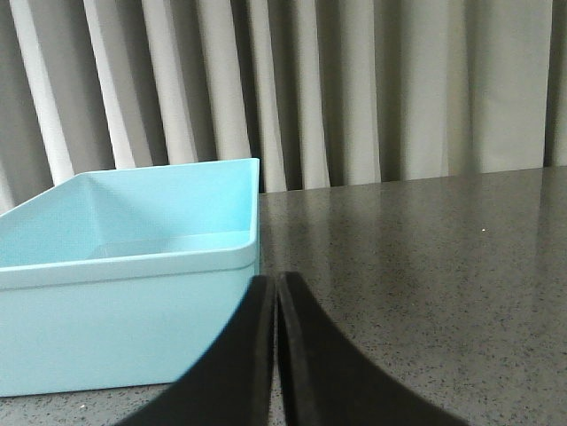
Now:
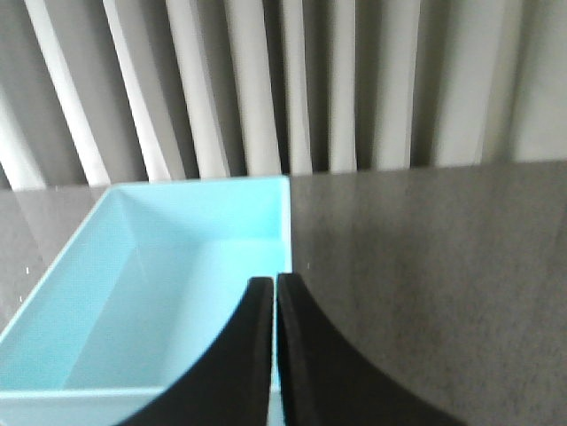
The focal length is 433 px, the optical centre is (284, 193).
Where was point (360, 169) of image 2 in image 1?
[333, 186]
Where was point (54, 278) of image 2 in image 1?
[6, 217]
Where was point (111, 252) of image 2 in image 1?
[71, 230]
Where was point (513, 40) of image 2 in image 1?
[461, 55]
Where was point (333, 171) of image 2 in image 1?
[307, 187]
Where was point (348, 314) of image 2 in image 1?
[321, 272]
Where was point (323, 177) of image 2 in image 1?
[297, 191]
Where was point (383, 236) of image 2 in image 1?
[356, 222]
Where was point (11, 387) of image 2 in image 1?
out of view
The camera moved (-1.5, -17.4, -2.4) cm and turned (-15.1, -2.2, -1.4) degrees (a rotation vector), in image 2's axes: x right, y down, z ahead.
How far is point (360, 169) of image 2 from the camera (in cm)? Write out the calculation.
Match in image 1: (333, 186)
Lens distortion: small
Corrected for the turn = (333, 186) rotated by (15.1, 2.2, 1.4) degrees = (354, 70)
Parallax in y = 70 - 169 = -99 px
Pixels from centre = 70 - 193 = -123 px
Depth = (focal length × move down - pixels from centre × move ahead) / parallax = (433 × (-17.4) - (-123) × (-2.4)) / (-99) = (-7534.2 - 295.2) / (-99) = -7829.4 / (-99) = 79.1 cm
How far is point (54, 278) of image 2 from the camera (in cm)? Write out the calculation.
Match in image 1: (6, 217)
Lens distortion: small
Corrected for the turn = (6, 217) rotated by (15.1, 2.2, 1.4) degrees = (24, 96)
Parallax in y = 96 - 278 = -182 px
Pixels from centre = 96 - 193 = -97 px
Depth = (focal length × move down - pixels from centre × move ahead) / parallax = (433 × (-17.4) - (-97) × (-2.4)) / (-182) = (-7534.2 - 232.8) / (-182) = -7767 / (-182) = 42.7 cm
